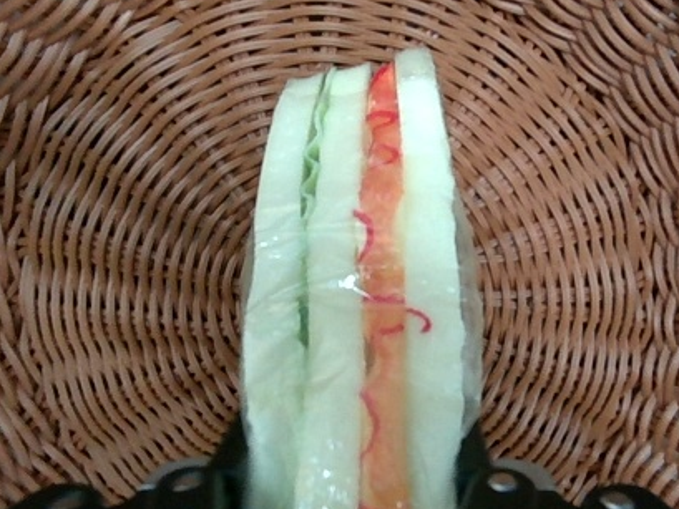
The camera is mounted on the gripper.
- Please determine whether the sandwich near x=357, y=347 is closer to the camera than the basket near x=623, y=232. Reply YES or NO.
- YES
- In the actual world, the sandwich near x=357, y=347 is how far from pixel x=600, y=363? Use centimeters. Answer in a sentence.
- My estimate is 11.6 cm.
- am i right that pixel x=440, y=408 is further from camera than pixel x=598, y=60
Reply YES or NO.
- NO
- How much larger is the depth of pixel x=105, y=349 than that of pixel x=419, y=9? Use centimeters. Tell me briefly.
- 3.1 cm more distance.
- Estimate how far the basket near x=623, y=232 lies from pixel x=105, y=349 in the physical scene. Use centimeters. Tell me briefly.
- Best guess: 17.9 cm.
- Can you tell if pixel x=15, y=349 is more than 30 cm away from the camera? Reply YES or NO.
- NO
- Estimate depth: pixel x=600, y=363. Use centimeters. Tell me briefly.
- 21.1 cm from the camera.
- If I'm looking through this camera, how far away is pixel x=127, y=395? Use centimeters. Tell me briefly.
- Somewhere near 23.2 cm.
